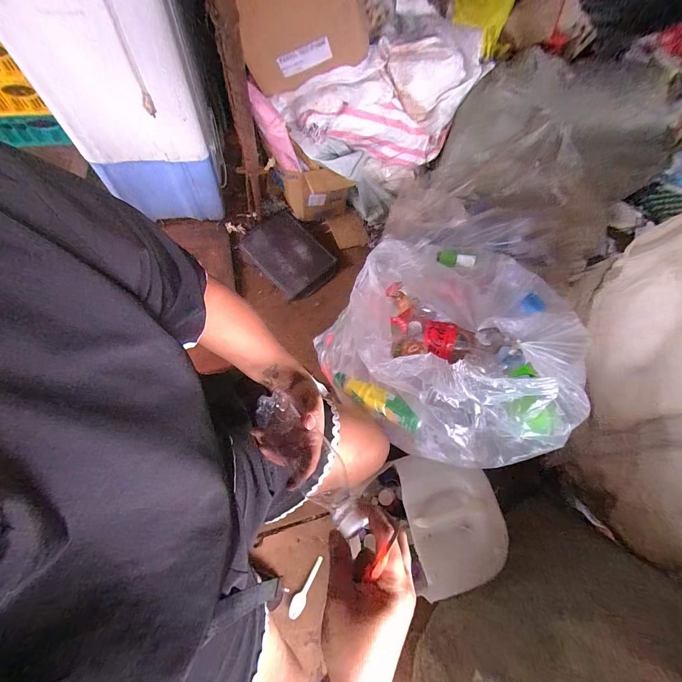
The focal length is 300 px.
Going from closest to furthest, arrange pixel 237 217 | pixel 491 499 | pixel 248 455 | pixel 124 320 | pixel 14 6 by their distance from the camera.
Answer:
pixel 124 320
pixel 248 455
pixel 491 499
pixel 14 6
pixel 237 217

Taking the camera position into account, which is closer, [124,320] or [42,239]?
[42,239]

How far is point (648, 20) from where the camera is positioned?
119.5 cm

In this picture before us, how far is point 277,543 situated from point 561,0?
1.974 metres

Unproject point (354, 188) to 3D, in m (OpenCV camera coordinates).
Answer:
(0.056, -0.617, 1.200)

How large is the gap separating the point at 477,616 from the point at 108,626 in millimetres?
548

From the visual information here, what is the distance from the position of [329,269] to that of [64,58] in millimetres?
881

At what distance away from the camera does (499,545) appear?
1.711 feet

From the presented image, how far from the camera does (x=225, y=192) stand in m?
1.295

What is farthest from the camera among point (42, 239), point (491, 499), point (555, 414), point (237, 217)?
point (237, 217)

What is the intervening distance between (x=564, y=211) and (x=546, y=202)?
0.067m

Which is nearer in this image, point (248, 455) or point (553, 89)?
point (248, 455)

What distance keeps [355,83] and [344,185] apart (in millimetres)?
292

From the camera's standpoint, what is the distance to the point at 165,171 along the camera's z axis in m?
1.037

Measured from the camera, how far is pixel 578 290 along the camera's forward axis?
101.0cm

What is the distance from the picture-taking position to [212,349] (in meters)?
0.384

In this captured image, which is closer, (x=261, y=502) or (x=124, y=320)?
(x=124, y=320)

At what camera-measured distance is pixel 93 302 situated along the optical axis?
0.181 m

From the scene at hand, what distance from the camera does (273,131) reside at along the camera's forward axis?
0.943 metres

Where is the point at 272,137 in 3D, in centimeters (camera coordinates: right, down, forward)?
(-22.5, -67.0, 97.3)

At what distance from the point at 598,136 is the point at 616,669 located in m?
1.467

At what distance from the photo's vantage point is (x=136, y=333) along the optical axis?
0.688 feet

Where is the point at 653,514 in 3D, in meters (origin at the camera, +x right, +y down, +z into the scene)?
(0.683, 0.379, 0.646)
